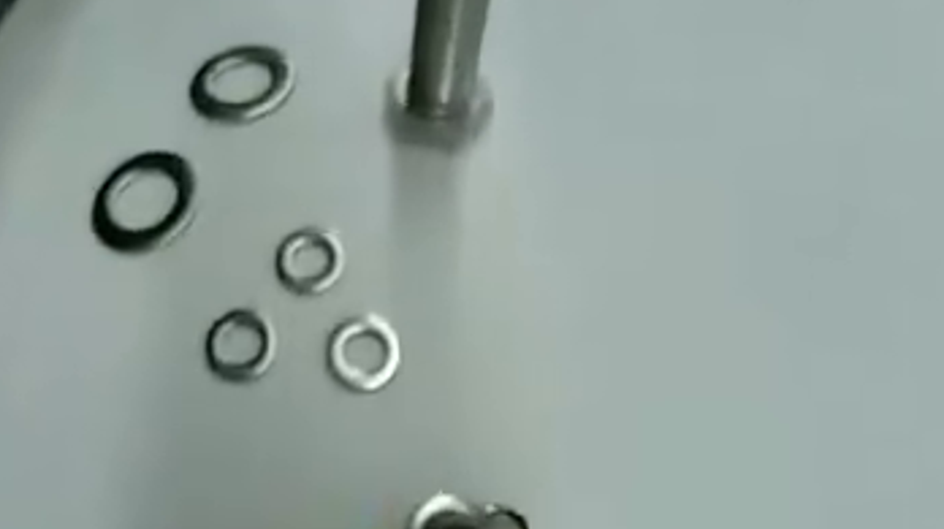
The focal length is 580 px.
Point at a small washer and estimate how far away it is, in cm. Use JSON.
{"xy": [364, 381], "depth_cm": 14.0}
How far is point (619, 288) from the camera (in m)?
0.156
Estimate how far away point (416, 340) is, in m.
0.146
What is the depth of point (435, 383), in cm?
14.2
